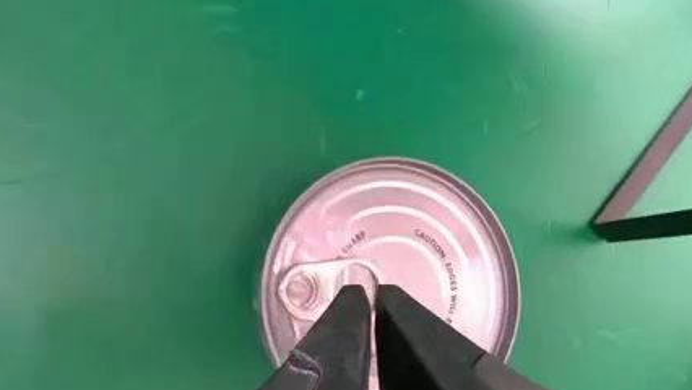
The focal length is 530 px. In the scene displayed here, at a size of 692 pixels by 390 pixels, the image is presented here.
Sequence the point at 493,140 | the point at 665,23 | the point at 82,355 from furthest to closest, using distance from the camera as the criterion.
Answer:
1. the point at 665,23
2. the point at 493,140
3. the point at 82,355

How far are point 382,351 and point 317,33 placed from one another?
0.147 metres

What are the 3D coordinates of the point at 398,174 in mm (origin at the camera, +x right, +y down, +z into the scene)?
(17, -6, 172)

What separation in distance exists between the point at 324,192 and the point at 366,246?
0.84 inches

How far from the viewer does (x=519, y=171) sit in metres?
0.222

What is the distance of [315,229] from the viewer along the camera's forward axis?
161mm

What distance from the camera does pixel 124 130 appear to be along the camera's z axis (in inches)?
7.09

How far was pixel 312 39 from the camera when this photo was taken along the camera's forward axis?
0.206 metres

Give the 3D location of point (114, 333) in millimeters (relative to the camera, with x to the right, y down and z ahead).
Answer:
(-76, 45, 168)

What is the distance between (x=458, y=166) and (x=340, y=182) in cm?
6.8

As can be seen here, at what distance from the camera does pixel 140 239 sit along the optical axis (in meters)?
0.176

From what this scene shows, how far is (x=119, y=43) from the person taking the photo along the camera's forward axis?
18.5cm

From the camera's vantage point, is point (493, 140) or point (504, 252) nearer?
point (504, 252)

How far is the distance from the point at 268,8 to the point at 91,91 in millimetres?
71

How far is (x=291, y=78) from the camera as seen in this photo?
0.201 m

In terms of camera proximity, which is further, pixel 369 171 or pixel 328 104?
pixel 328 104

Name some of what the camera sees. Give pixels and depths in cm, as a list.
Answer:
- silver-topped tin [439,251]: 17.2 cm

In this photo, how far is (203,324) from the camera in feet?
0.580
